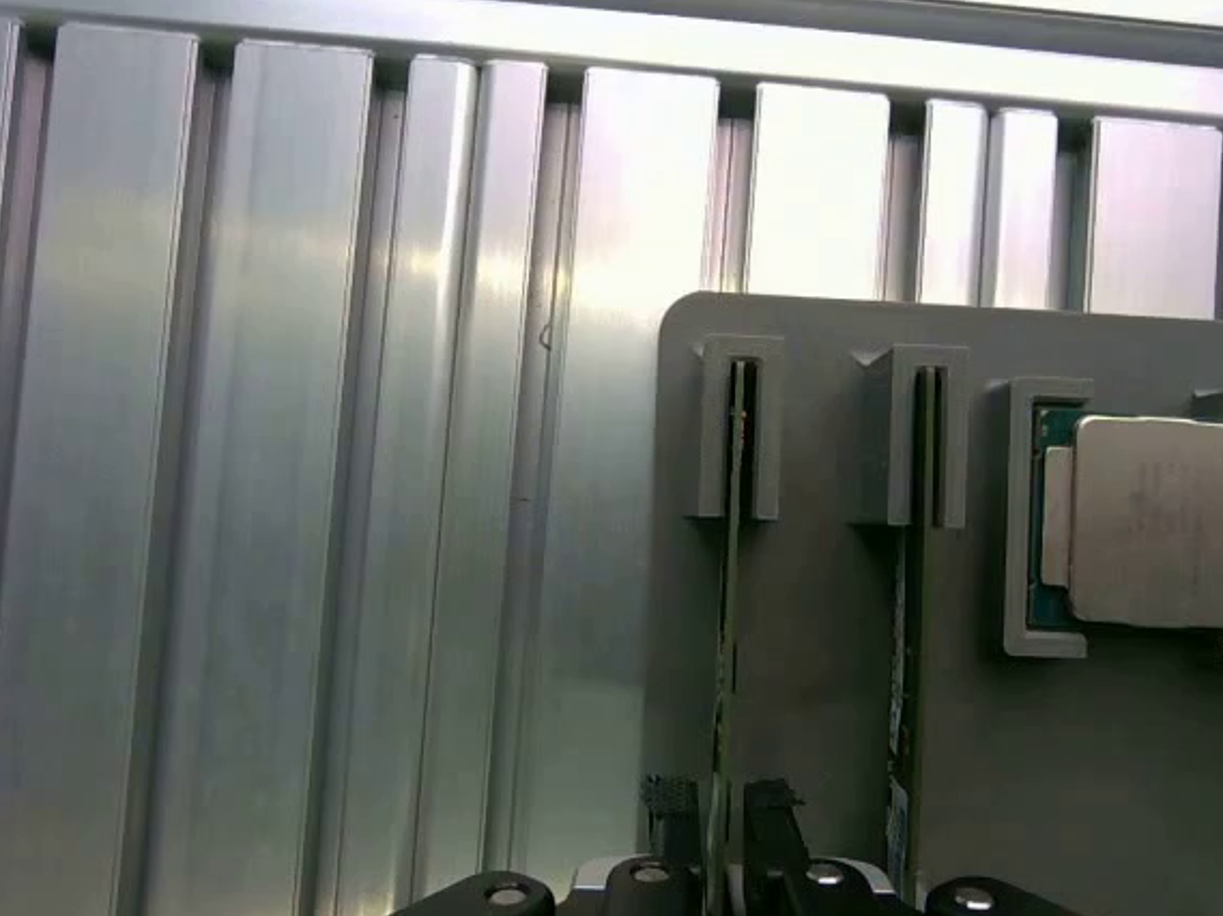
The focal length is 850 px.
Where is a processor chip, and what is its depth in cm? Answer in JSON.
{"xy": [1157, 521], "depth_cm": 17.2}
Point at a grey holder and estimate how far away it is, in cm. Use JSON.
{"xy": [835, 693], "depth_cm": 18.2}
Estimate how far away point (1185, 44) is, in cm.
20.0
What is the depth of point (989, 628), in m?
0.183
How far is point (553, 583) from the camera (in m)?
0.186
